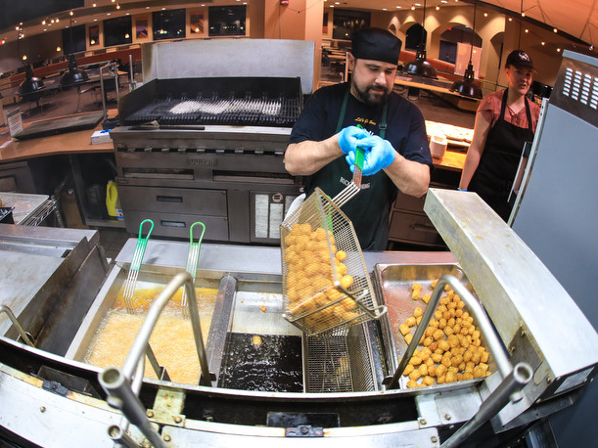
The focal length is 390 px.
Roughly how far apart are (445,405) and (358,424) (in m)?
0.24

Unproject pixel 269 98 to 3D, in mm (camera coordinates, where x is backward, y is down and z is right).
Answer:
(-4332, -1393, -332)

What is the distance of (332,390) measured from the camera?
4.88 ft

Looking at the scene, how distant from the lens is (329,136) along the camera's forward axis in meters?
2.32

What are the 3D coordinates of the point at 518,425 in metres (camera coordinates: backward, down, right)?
(-1.08, 0.54, 0.58)

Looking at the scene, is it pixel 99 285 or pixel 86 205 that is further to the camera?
pixel 86 205

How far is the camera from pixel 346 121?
2.27 m

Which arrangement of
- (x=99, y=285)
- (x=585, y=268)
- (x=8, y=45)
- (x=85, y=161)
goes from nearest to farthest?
(x=585, y=268) < (x=99, y=285) < (x=8, y=45) < (x=85, y=161)

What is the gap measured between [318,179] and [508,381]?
1777 mm

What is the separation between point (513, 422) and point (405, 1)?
4.22 meters

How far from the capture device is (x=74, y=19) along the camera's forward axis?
378 centimetres

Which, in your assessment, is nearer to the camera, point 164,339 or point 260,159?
point 164,339

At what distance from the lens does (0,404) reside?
1036mm

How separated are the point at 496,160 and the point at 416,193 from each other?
141cm

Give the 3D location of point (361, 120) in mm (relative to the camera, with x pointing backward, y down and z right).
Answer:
(-2259, -589, 353)

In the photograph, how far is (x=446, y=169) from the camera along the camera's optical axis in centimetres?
371

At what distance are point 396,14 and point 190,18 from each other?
2.22m

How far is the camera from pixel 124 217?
4095mm

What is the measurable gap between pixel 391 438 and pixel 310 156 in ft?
4.54

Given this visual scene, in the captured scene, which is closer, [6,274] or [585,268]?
[585,268]

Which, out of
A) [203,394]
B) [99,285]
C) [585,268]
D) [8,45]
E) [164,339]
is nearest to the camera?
[203,394]

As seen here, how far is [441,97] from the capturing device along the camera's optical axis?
452 centimetres

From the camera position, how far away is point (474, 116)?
4506 mm
